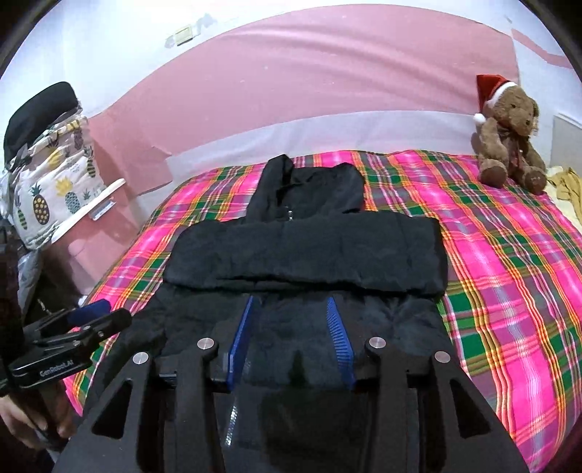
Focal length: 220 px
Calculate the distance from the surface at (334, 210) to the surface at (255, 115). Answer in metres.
They're about 0.583 metres apart.
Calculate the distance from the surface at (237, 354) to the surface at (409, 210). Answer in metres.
They're about 0.510 metres apart.
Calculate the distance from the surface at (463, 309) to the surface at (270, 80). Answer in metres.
They're about 0.871 metres apart.
